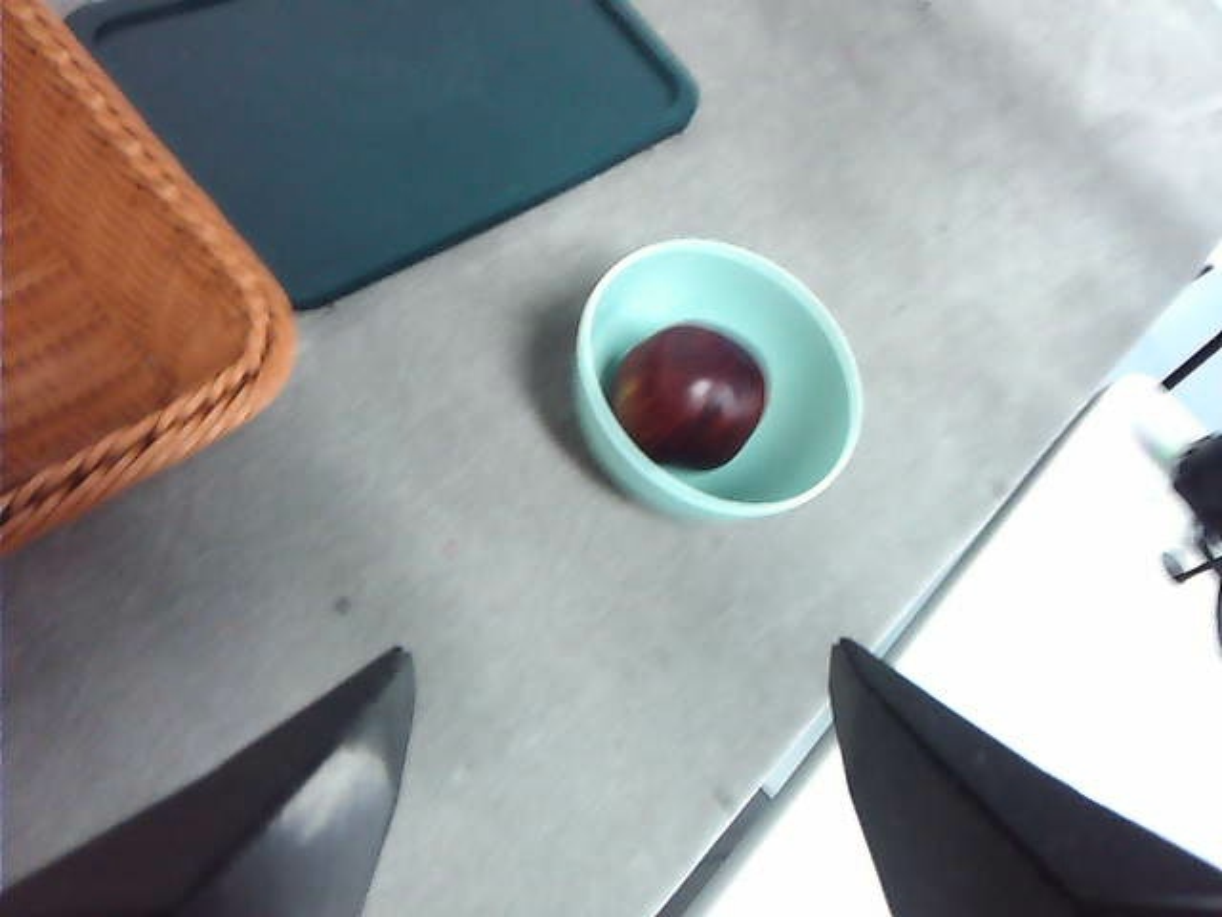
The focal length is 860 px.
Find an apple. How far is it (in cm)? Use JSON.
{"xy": [690, 392], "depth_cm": 33.3}
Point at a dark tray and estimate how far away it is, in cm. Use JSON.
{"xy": [363, 134], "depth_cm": 38.7}
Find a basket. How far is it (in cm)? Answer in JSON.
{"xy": [146, 323], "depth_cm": 30.4}
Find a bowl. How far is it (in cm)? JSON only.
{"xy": [715, 285], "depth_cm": 38.4}
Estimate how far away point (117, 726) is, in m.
0.27
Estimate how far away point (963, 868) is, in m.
0.08
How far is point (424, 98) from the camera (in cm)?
40.7
